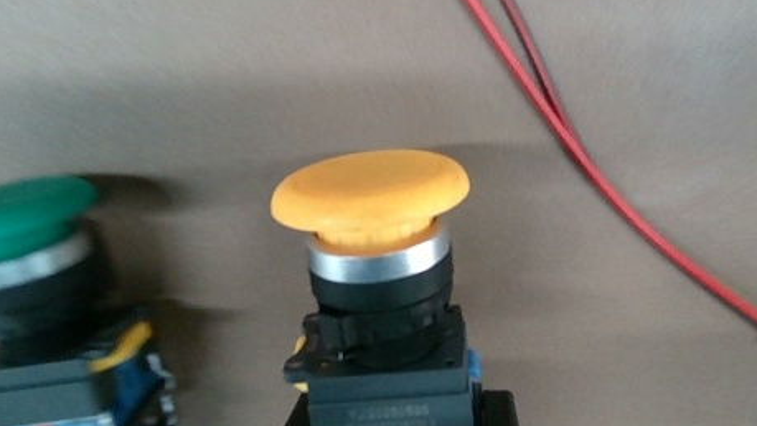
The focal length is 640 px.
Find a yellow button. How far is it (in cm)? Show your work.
Pixel: (366, 203)
Endpoints: (272, 202), (459, 202)
Span in the image = 459 − 272 = 187 px
Physical span ≈ 3.7 cm
Depth = focal length × physical span / span in the image = 640 × 3.7 / 187 = 12.7 cm
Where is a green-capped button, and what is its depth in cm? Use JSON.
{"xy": [7, 220], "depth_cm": 14.0}
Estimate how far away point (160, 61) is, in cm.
15.7
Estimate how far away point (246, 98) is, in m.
0.159
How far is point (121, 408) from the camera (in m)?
0.156
